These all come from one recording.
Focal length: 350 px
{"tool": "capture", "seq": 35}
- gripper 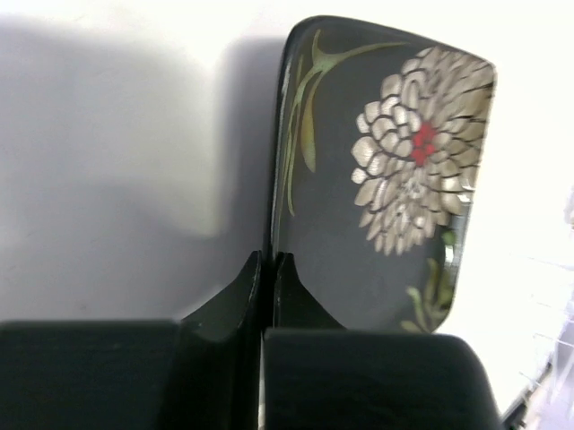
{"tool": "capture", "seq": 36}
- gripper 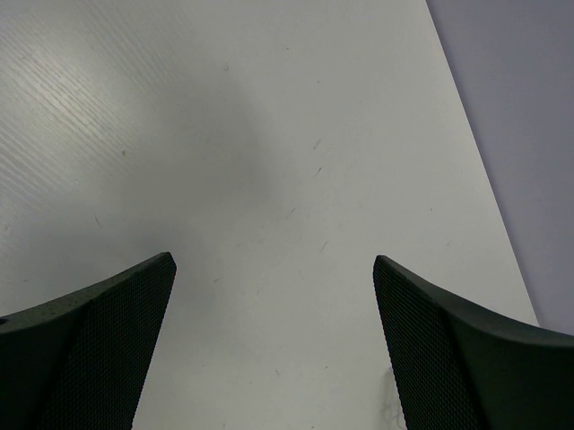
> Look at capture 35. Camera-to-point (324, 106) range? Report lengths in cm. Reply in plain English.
In camera coordinates, point (324, 106) has a depth of 15.5 cm.
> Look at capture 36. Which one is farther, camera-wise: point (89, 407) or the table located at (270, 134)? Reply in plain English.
Of point (89, 407) and the table located at (270, 134), the camera is farther from the table located at (270, 134).
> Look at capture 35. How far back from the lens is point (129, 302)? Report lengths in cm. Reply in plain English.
The camera's distance to point (129, 302) comes out to 12.9 cm.
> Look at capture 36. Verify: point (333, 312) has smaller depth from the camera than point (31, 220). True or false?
False
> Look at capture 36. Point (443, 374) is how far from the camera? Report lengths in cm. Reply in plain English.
The range from the camera to point (443, 374) is 8.3 cm.
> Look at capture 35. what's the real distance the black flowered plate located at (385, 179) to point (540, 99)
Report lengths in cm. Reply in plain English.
Point (540, 99) lies at a distance from the black flowered plate located at (385, 179) of about 25.2 cm.
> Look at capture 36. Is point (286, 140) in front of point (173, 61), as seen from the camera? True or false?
False
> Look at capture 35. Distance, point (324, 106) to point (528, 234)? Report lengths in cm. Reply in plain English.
Straight-line distance, point (324, 106) to point (528, 234): 40.3 cm.
